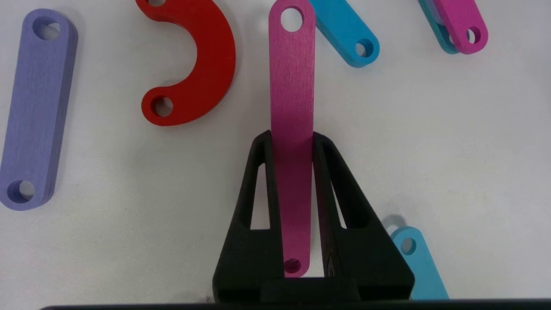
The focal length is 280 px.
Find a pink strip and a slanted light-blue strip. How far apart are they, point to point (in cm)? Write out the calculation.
Pink strip: pixel (292, 99), depth ~ 11.2 cm
Slanted light-blue strip: pixel (346, 32), depth ~ 14.4 cm
Difference across the image ~ 5.1 cm
Depth difference = 14.4 - 11.2 = 3.2 cm
Total distance = sqrt(difference across the image**2 + depth difference**2) = sqrt(5.1**2 + 3.2**2) = 6.0 cm
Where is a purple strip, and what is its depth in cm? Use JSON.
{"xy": [37, 107], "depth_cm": 11.9}
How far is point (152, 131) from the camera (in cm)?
13.4
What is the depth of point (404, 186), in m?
0.158
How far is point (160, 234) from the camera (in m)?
0.136
